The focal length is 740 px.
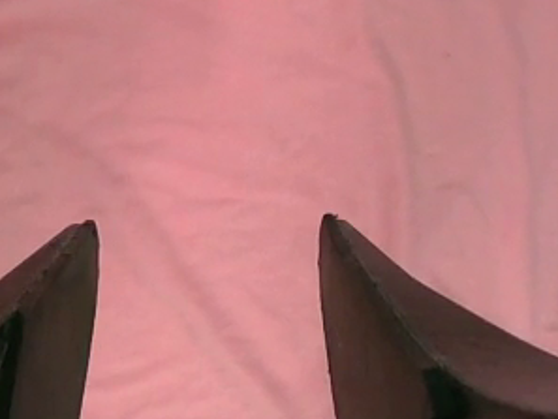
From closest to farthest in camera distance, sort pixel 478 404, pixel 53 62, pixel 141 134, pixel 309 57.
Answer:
pixel 478 404, pixel 53 62, pixel 141 134, pixel 309 57

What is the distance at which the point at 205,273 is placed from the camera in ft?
1.17

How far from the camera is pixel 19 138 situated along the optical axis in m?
0.29

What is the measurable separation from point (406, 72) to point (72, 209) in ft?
0.59

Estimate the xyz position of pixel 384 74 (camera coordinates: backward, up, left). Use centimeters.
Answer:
(-36.6, 6.7, -5.1)

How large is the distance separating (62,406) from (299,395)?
12.37 inches

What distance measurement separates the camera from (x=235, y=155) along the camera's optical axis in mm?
342

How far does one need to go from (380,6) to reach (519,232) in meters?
0.18

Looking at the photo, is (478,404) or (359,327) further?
(359,327)

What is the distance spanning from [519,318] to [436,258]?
0.10 m

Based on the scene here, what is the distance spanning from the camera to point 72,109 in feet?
0.96

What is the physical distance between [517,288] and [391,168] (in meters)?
0.15

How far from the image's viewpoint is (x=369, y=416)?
0.11m

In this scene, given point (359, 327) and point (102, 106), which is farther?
point (102, 106)

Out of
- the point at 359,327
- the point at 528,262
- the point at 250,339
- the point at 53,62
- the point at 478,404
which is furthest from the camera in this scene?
the point at 528,262

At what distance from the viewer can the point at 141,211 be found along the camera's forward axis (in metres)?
0.33

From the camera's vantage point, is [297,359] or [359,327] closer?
[359,327]

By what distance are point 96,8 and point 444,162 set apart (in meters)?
0.21

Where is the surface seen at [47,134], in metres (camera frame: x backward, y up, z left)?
(-0.292, 0.031, 0.094)

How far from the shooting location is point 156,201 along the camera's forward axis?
0.33m

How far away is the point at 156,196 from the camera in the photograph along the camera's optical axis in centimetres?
32.9

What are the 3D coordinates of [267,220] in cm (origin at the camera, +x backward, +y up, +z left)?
(-36.5, -0.5, 0.6)

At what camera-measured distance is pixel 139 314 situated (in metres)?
0.35
